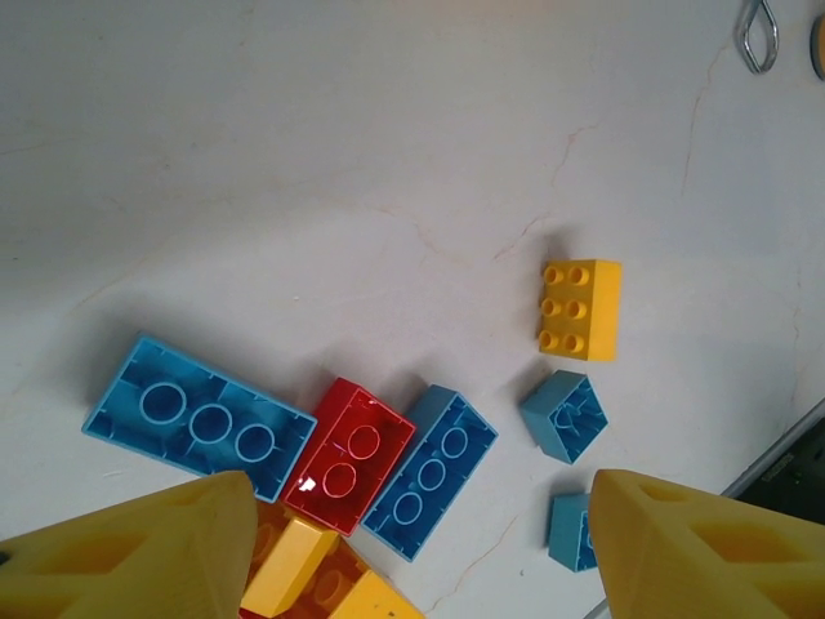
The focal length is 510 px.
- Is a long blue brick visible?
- yes
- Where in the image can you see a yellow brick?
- (579, 307)
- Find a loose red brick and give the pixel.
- (349, 453)
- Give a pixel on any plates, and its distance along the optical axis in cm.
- This photo doesn't show any plates.
